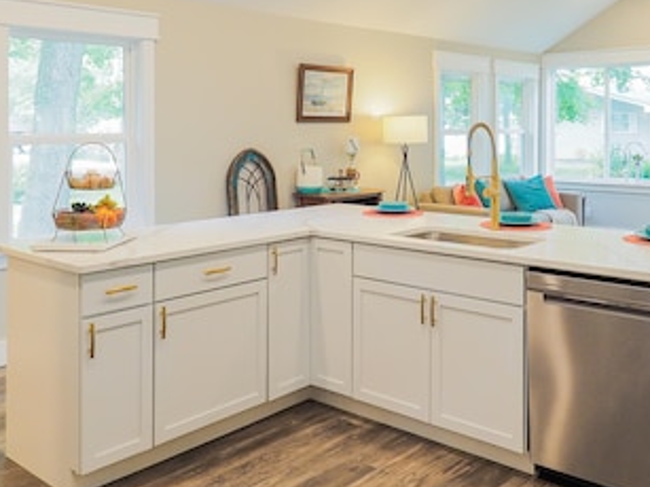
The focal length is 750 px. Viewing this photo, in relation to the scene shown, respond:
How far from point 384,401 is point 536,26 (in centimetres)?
577

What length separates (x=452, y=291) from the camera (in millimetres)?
2859

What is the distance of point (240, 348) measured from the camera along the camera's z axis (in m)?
3.15

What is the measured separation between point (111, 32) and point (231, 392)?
2506mm

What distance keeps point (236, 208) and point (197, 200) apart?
0.30 m

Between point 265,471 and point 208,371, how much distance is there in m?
0.45

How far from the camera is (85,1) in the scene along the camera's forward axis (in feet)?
14.6

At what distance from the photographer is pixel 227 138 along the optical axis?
209 inches

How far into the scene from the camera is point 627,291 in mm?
2348

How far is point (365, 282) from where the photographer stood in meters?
3.19

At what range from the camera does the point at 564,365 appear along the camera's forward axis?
255 centimetres

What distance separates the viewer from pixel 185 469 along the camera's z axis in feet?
9.72

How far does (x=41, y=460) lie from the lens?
289 cm

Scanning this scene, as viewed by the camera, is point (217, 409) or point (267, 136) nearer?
point (217, 409)

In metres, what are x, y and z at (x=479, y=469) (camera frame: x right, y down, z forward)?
(0.59, 0.85, 2.86)

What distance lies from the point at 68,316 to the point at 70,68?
7.81 ft

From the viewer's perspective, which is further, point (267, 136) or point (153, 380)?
point (267, 136)

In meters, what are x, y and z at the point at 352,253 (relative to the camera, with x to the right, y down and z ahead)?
(0.12, 0.04, 3.23)

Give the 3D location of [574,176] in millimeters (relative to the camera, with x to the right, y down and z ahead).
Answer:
(2938, -784, 8529)

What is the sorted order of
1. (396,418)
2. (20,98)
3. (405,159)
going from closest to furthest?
(396,418) < (20,98) < (405,159)

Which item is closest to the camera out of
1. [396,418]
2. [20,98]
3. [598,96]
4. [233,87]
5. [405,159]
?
[396,418]

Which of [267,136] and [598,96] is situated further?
[598,96]

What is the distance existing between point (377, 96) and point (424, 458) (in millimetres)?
4170
